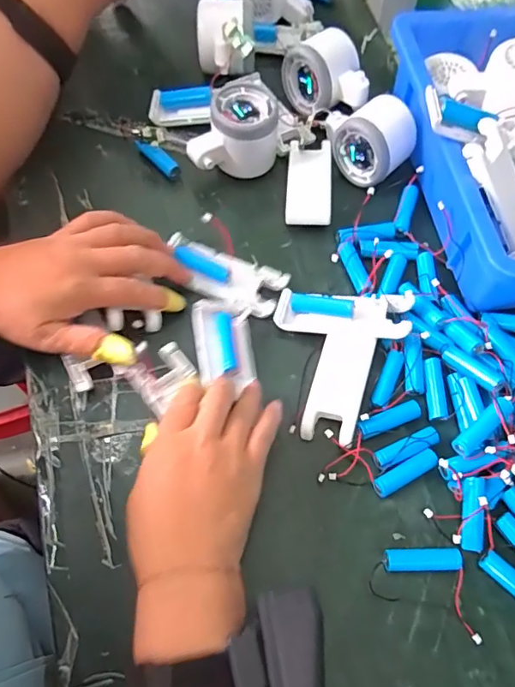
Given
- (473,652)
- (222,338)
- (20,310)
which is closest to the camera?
(473,652)

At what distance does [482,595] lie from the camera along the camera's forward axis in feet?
0.98

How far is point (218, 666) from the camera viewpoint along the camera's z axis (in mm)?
212

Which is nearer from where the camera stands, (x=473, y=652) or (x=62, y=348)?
(x=473, y=652)

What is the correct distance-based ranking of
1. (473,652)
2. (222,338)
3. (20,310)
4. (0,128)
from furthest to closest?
(0,128) > (222,338) > (20,310) > (473,652)

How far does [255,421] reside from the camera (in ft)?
1.06

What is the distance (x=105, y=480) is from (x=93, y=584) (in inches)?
2.79

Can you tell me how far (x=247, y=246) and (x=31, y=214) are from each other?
7.61 inches

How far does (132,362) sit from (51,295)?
2.71 inches

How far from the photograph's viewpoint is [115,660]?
0.28m

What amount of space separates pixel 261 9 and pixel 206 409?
46.3 centimetres

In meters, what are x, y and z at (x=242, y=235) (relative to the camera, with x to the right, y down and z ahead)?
(-0.012, -0.087, 0.451)

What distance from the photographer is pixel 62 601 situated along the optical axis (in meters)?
0.29

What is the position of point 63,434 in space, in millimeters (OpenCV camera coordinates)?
(-140, 72, 354)

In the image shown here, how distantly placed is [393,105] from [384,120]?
1.3 cm

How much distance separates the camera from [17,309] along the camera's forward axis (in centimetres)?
34.6

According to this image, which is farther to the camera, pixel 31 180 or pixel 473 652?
pixel 31 180

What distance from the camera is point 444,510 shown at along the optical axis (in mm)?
330

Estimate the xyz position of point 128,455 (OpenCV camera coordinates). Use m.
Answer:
(-0.093, 0.086, 0.348)

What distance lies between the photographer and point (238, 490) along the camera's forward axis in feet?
0.91

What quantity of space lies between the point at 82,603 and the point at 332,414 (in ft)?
0.70

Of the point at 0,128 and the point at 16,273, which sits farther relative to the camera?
the point at 0,128

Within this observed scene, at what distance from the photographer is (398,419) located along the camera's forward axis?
1.174ft
